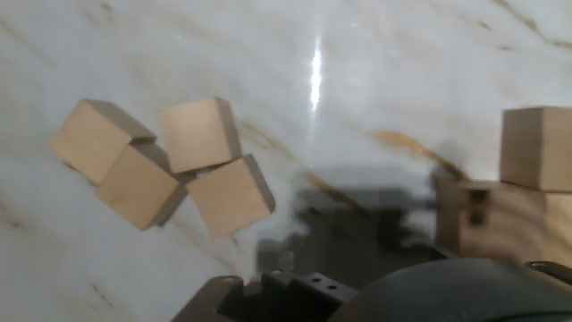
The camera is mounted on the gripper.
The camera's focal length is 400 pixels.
Along the viewing direction, how far away is the point at (382, 121)?
Its depth is about 34.6 cm.
From where this photo was taken, how far away is the point at (498, 34)?
I'd say 33.5 cm.
Distance of the point at (62, 66) from the lens?
About 36.1 cm from the camera.
What's the z-distance of the point at (303, 88) from the camera?
I'd say 34.9 cm.
Tell me how far into the scene the point at (86, 18) sits, measured from the camera.
It's 35.7 cm away.
What depth does the camera see the point at (281, 225) at?
The depth is 35.8 cm.
What's the range from the camera to the point at (1, 241)?
It's about 37.4 cm away.
